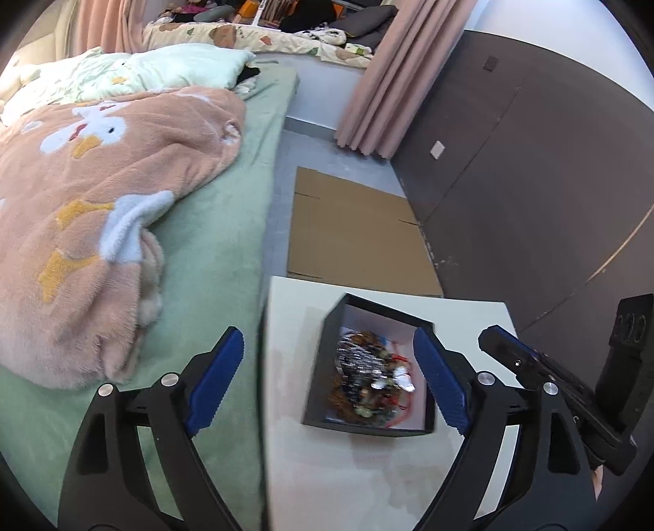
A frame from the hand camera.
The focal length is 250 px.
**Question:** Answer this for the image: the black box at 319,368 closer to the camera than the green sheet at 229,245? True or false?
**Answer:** True.

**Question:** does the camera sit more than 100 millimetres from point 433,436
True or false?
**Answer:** True.

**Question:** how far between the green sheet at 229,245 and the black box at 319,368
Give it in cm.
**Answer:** My estimate is 18 centimetres.

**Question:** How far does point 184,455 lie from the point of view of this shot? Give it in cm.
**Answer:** Somewhere near 4 centimetres.

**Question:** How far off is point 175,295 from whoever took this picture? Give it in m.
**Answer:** Point 175,295 sits about 0.22 metres away.

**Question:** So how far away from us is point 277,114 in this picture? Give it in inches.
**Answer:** It's roughly 24 inches from the lens.

